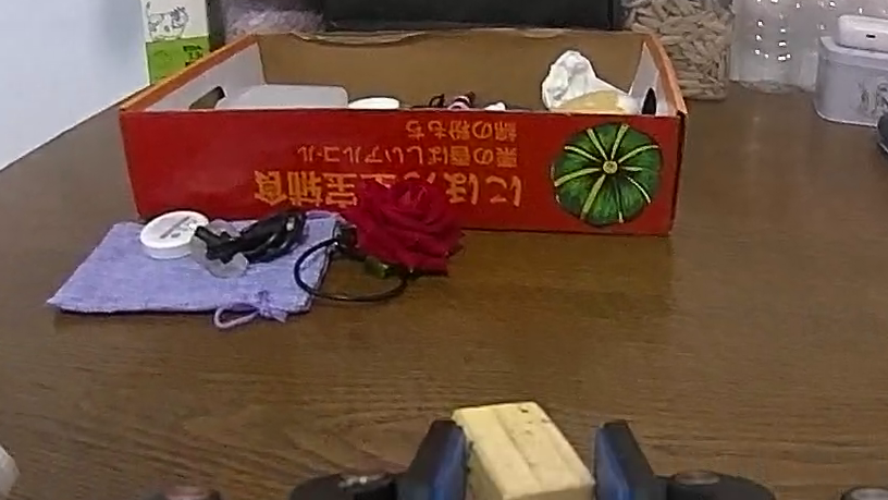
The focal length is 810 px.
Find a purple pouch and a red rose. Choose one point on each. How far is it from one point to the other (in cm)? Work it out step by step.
Purple pouch: pixel (138, 281), depth ≈ 37.6 cm
Red rose: pixel (407, 227), depth ≈ 37.9 cm
Offset across the image ≈ 14.2 cm
Depth offset = 37.9 - 37.6 = 0.3 cm
Straight-line distance = √(offset across the image² + depth offset²) = √(14.2² + 0.3²) = 14.2 cm
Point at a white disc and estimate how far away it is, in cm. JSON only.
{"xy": [173, 232], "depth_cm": 41.0}
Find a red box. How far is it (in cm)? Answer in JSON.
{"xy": [409, 163], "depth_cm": 42.3}
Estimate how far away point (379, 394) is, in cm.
30.7
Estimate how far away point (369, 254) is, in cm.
38.2
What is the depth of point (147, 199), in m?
0.442
